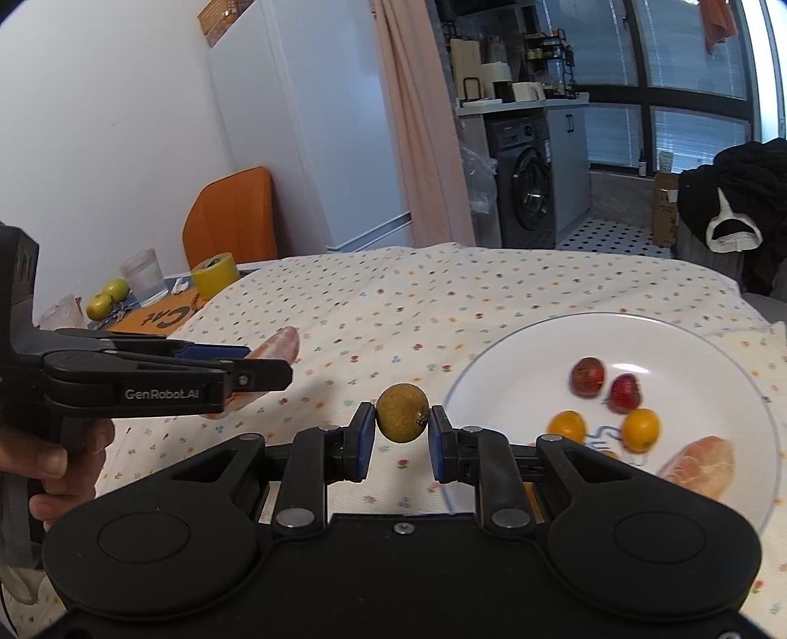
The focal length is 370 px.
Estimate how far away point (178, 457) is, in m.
0.254
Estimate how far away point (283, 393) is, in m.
0.304
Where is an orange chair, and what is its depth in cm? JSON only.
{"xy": [231, 221], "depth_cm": 112.8}
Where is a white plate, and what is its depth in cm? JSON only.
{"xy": [517, 364], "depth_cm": 23.9}
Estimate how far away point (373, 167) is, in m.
1.070
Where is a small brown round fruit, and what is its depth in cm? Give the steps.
Pixel: (402, 413)
Edges: (402, 383), (402, 443)
Size in pixels = 443 - 383 = 60 px
Physical size ~ 2.4 cm
Depth = focal length * physical size / size in pixels = 370 * 2.4 / 60 = 14.8 cm
